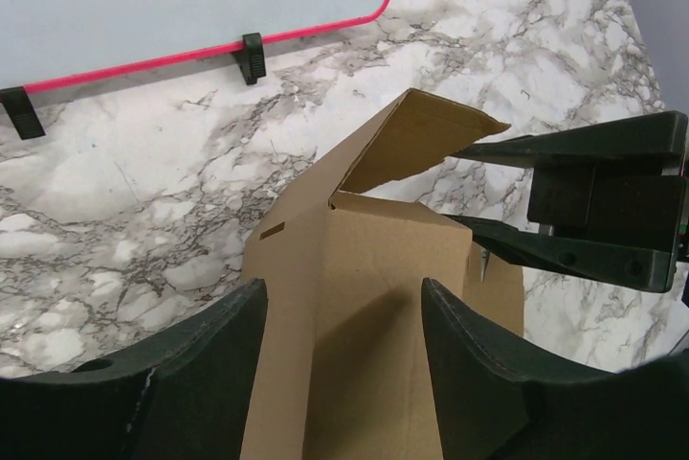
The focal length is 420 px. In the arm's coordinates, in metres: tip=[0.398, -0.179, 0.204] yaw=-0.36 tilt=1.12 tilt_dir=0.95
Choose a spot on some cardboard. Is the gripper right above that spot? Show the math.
Cardboard: pixel (345, 248)
Spot straight below the gripper: (342, 287)
Error right in the image ≈ 0.000 m
Error up in the image ≈ 0.013 m
Image right, in the arm's axes = (cos(yaw), sin(yaw)) = (cos(-0.36), sin(-0.36)) = (0.936, -0.352)
Image up, in the arm's axes = (-sin(yaw), cos(yaw)) = (0.352, 0.936)
Move = error right × image right + error up × image up = 0.000 × (0.936, -0.352) + 0.013 × (0.352, 0.936) = (0.005, 0.012) m
New position = tip + move = (0.398, -0.179) + (0.005, 0.012) = (0.403, -0.167) m
Length of the move = √(0.005² + 0.012²) = 0.013 m
Lined up (within 0.02 m)? 0.013 < 0.02, so yes
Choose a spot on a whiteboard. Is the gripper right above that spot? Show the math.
Whiteboard: pixel (28, 42)
Spot straight below the gripper: (342, 287)
Error right in the image ≈ -0.133 m
Error up in the image ≈ 0.139 m
Image right, in the arm's axes = (cos(yaw), sin(yaw)) = (cos(-0.36), sin(-0.36)) = (0.936, -0.352)
Image up, in the arm's axes = (-sin(yaw), cos(yaw)) = (0.352, 0.936)
Move = error right × image right + error up × image up = -0.133 × (0.936, -0.352) + 0.139 × (0.352, 0.936) = (-0.076, 0.177) m
New position = tip + move = (0.398, -0.179) + (-0.076, 0.177) = (0.322, -0.002) m
Length of the move = √((-0.076)² + 0.177²) = 0.193 m
Lined up (within 0.02 m)? 0.193 ≥ 0.02, so no
